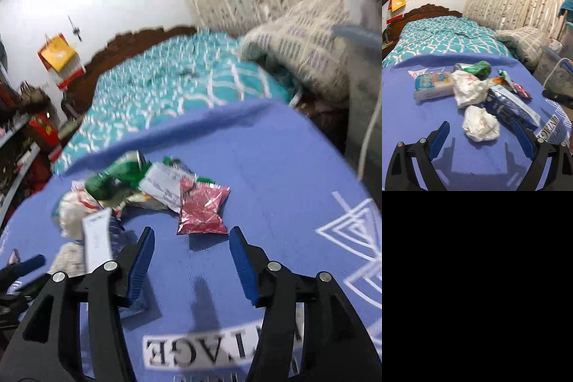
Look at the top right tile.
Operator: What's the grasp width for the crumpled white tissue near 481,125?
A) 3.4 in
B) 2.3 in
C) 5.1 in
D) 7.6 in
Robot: B
